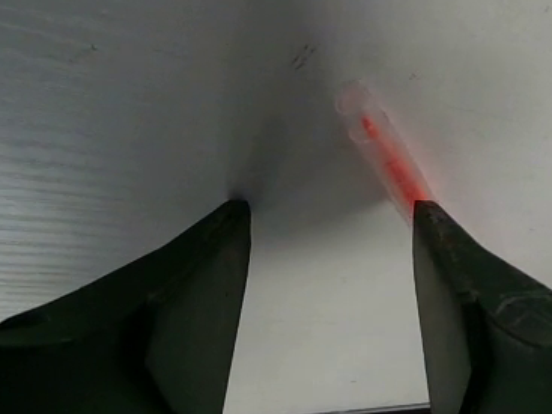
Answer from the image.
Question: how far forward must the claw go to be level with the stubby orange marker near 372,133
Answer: Around 0.9 cm.

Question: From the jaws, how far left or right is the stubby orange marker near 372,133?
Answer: Right 1.1 cm.

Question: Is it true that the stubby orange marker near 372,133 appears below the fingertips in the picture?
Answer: No.

